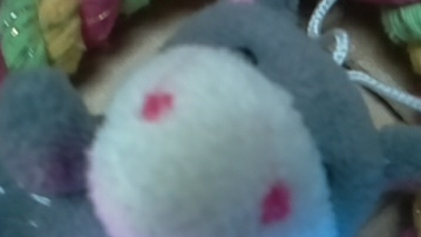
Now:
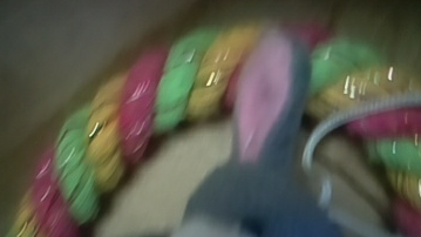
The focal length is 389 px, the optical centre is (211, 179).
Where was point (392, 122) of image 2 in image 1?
out of view
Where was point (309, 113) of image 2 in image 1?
out of view
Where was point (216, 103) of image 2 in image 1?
out of view
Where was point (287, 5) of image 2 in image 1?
out of view
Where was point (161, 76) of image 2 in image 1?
out of view
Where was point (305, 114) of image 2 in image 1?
out of view
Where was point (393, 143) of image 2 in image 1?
out of view
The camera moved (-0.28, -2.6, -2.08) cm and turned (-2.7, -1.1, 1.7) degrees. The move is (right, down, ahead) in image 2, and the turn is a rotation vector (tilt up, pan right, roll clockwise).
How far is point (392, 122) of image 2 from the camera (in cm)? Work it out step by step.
In image 1: out of view, so can't triangulate
Depth by eye ≈ 7.9 cm
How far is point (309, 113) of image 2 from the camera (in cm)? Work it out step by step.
In image 1: out of view, so can't triangulate
Depth by eye ≈ 8.5 cm
